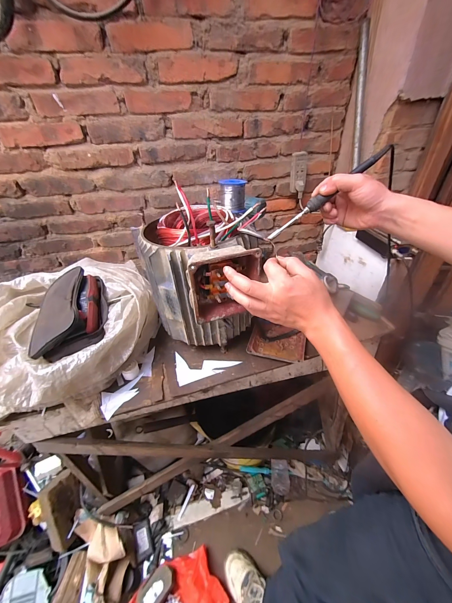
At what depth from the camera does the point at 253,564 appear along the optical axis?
81.2cm

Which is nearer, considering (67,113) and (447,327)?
(67,113)

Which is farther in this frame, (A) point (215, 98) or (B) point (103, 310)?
(A) point (215, 98)

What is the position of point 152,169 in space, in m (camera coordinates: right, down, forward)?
(-0.254, -0.452, 0.823)

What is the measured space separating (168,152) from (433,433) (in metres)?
0.938

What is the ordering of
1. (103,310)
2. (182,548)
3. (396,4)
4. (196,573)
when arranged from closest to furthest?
(103,310), (396,4), (196,573), (182,548)

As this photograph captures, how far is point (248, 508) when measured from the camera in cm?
96.7

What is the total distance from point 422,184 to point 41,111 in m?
1.217

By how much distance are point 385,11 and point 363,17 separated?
0.264 feet

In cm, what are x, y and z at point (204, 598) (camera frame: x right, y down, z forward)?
(-6.6, 91.1, 73.6)

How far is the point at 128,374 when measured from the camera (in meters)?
0.515

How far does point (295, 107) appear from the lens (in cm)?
80.7

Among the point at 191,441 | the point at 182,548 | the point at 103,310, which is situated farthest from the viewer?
the point at 191,441

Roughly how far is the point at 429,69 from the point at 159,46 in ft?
2.435

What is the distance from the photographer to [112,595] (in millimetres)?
722

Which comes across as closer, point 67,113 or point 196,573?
point 67,113

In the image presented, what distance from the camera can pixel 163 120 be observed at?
75.4 centimetres

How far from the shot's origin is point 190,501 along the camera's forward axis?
0.976 meters

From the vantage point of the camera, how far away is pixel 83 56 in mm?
639

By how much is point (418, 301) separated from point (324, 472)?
0.831 m

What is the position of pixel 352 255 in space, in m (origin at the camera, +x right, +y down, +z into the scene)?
(0.403, -0.146, 0.766)

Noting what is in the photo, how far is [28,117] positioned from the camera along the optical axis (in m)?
0.684

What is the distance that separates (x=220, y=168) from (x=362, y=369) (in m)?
0.822
